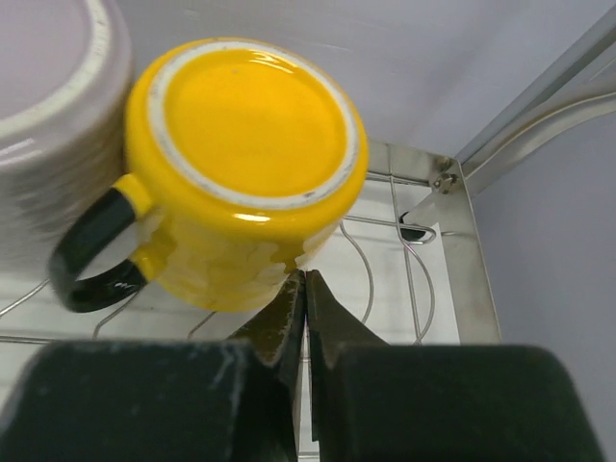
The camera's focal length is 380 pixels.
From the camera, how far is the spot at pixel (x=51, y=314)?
19.6 cm
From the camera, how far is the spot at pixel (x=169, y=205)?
10.3 cm
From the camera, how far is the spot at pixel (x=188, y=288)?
14.2 cm
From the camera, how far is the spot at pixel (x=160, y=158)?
10.1 cm
